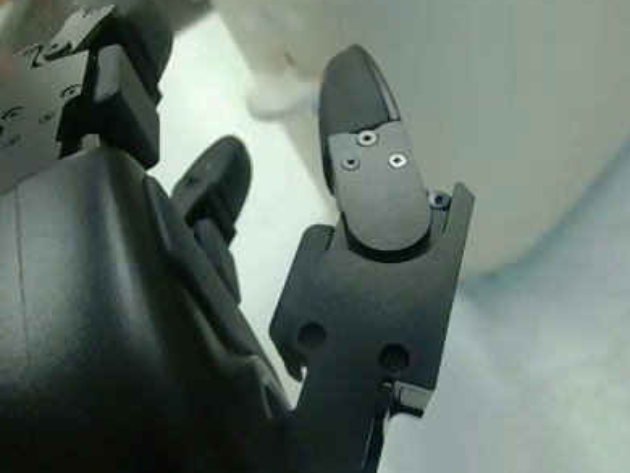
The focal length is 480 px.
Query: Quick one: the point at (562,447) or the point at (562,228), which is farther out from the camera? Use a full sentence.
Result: Comparing the point at (562,447) and the point at (562,228), the more distant object is the point at (562,228).
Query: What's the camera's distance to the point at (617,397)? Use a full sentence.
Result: As far as I can tell, the point at (617,397) is 0.18m from the camera.
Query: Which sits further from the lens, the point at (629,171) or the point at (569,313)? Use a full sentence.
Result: Between the point at (569,313) and the point at (629,171), the more distant from the lens is the point at (629,171).
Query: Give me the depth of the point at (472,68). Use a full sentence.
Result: As far as I can tell, the point at (472,68) is 0.16m from the camera.
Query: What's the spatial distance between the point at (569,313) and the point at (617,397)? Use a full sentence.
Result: Measured point to point, the point at (569,313) and the point at (617,397) are 0.04m apart.
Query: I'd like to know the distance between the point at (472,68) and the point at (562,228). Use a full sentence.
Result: As the crow flies, the point at (472,68) to the point at (562,228) is 0.11m.
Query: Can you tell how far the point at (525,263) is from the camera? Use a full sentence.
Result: The depth of the point at (525,263) is 0.23m.
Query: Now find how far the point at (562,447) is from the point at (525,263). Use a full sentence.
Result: From the point at (525,263) to the point at (562,447) it is 0.08m.
